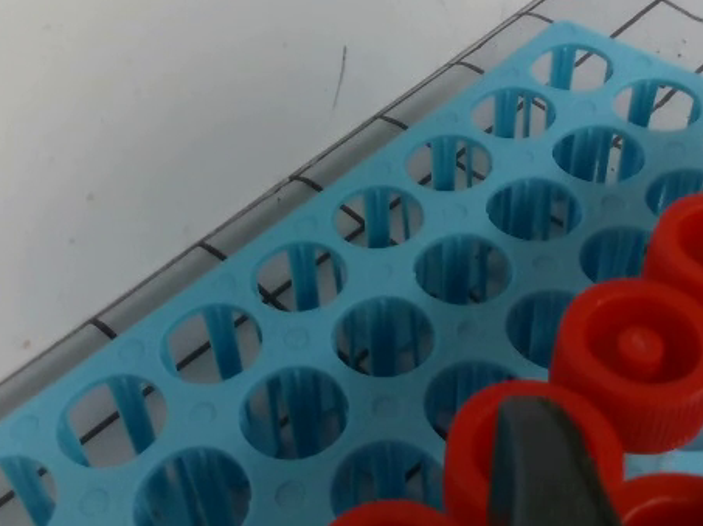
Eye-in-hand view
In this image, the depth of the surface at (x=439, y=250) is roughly 10.8 inches.
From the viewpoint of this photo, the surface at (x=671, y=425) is 6.6 inches away.
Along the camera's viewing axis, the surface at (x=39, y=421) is 9.6 inches out.
